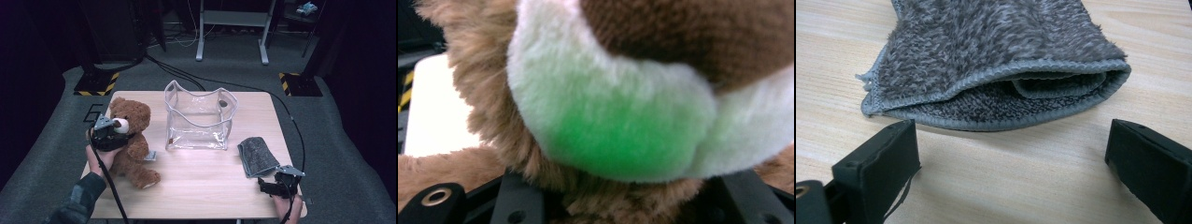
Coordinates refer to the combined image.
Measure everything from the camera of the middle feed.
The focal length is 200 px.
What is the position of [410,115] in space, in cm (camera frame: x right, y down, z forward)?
(-26.4, 0.6, 28.7)

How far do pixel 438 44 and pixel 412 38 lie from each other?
0.131 m

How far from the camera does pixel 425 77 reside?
337 mm

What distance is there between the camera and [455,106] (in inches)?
11.82

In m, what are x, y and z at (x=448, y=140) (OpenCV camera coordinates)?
(-0.193, 0.037, 0.265)

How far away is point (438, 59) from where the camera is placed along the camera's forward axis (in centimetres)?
36.9

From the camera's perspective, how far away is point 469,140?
0.873 ft

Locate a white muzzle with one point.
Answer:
(608, 103)

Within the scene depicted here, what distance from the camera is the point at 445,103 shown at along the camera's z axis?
0.304m

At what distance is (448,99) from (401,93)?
1.201 m

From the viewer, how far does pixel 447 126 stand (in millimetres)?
278

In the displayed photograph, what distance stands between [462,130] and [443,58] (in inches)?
7.32

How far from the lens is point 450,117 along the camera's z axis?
0.288m

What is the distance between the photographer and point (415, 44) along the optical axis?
132.6cm
